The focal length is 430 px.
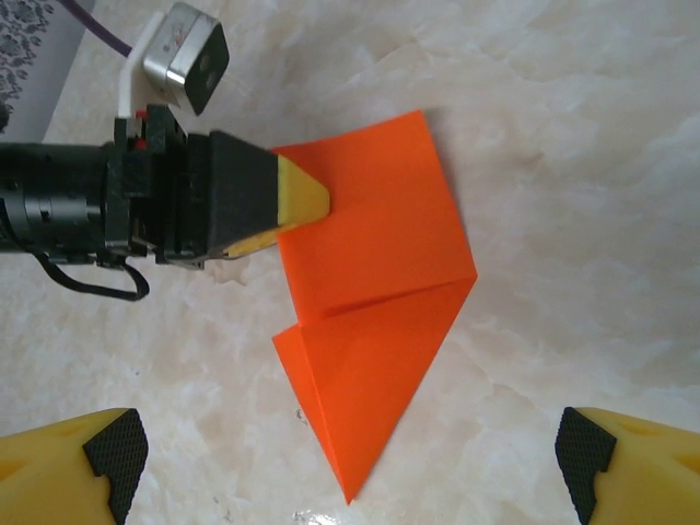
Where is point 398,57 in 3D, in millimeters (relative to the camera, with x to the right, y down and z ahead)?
(33, -143, 292)

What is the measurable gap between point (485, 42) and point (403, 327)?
178 mm

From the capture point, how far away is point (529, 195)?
0.218 metres

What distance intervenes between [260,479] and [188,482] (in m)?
0.067

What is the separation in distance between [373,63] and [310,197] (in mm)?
137

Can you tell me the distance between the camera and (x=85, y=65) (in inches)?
24.94

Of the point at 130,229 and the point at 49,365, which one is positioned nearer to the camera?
the point at 130,229

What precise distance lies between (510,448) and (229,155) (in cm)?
18.8

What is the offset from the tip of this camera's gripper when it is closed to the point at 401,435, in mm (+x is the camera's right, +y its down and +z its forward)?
(26, 51, 127)

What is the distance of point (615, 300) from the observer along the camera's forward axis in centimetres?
18.5

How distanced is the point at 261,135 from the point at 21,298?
1.349 feet

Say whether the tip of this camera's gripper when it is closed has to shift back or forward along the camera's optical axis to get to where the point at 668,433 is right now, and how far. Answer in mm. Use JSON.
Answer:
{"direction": "back", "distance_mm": 18}

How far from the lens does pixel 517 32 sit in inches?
9.69

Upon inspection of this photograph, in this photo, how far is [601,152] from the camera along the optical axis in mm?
204

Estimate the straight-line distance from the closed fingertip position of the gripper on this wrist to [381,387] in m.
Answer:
0.133

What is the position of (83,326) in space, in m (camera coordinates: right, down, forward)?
(-0.267, 0.059, 0.427)

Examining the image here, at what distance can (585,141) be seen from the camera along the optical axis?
0.209 metres

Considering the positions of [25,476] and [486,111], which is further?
[486,111]

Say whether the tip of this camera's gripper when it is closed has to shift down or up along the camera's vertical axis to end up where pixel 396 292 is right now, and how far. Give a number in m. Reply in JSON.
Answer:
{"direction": "up", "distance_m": 0.022}

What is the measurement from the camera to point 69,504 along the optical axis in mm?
71

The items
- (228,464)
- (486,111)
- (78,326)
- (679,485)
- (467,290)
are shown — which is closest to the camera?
(679,485)

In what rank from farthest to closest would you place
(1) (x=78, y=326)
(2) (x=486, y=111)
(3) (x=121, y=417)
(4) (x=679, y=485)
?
1. (1) (x=78, y=326)
2. (2) (x=486, y=111)
3. (3) (x=121, y=417)
4. (4) (x=679, y=485)

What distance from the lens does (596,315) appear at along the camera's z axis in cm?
18.7

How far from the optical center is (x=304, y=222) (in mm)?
226

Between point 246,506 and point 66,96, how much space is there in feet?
2.193

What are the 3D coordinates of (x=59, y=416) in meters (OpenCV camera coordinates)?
(-0.277, 0.142, 0.406)

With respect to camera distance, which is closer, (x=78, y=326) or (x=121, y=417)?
(x=121, y=417)
